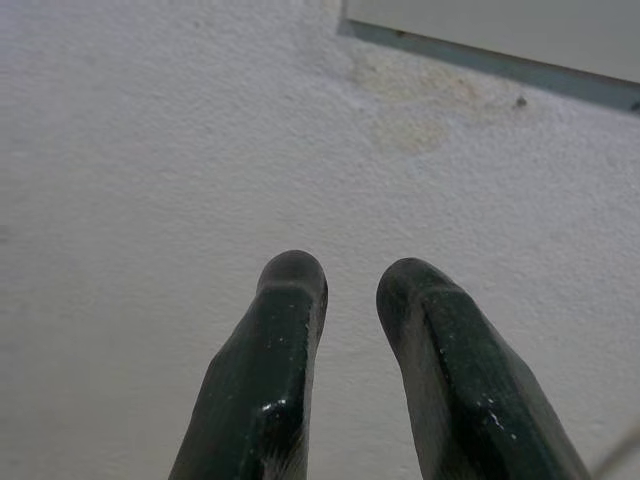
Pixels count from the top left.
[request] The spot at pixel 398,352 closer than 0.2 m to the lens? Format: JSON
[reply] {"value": true}
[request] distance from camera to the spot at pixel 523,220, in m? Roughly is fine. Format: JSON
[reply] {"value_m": 0.22}
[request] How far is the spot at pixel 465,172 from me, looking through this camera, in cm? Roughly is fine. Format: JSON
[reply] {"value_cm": 20}
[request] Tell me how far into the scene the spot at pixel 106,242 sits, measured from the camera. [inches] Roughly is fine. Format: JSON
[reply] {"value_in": 9}
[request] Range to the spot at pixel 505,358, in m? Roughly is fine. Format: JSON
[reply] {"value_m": 0.06}
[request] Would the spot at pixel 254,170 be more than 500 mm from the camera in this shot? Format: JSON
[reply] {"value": false}
